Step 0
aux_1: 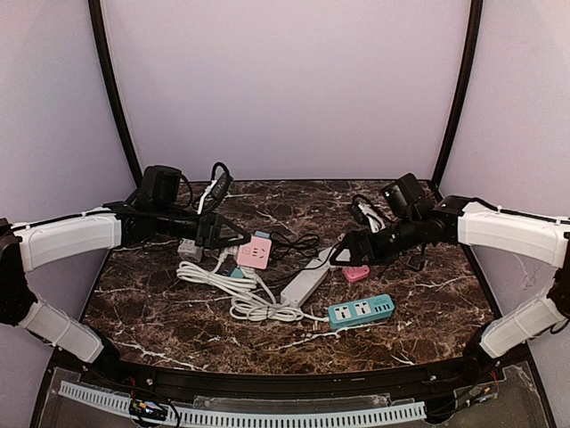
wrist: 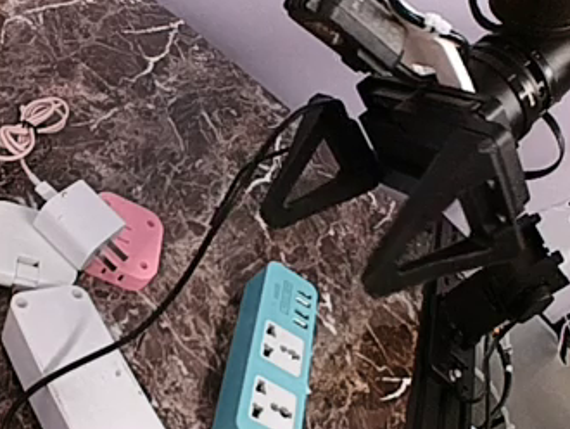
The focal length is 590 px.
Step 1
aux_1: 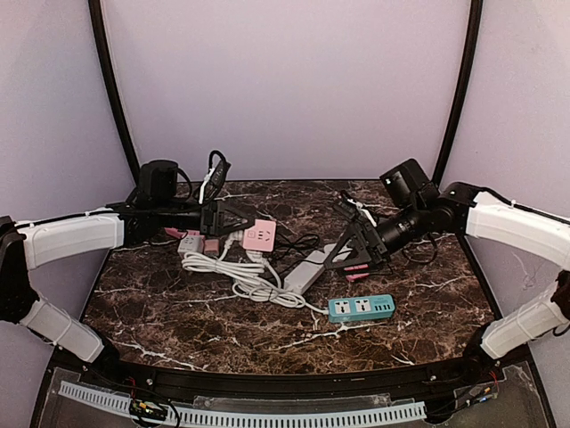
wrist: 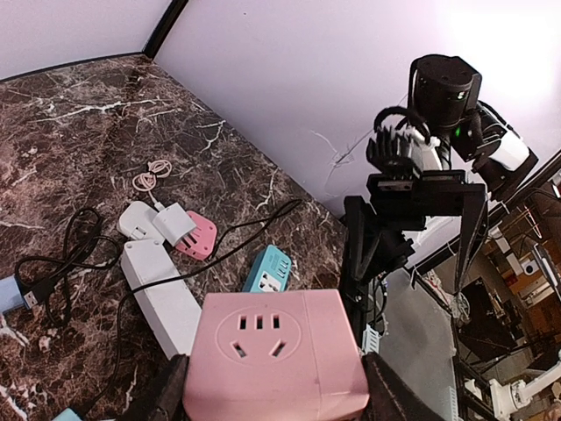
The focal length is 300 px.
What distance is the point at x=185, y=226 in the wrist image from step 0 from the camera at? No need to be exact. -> 46 cm.
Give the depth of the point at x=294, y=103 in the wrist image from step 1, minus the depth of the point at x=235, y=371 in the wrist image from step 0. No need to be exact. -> 34 cm.
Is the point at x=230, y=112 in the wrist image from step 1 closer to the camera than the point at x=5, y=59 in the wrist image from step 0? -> No.
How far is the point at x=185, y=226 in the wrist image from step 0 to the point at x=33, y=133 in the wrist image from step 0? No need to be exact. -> 14 cm.
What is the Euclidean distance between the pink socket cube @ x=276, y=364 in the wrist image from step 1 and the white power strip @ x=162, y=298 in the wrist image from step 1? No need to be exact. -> 24 cm.
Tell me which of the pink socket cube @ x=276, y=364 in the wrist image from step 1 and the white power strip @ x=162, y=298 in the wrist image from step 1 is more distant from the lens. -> The white power strip.
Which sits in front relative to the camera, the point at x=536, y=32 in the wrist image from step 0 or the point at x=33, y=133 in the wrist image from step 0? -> The point at x=536, y=32 in the wrist image from step 0.
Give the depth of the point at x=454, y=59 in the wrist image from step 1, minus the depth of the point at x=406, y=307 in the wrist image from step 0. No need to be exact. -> -36 cm.
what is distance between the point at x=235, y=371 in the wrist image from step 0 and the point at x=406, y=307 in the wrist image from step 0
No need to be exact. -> 28 cm.
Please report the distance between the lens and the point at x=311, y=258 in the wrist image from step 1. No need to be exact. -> 58 cm.
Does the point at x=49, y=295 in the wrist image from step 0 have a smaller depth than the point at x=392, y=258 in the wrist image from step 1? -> Yes.
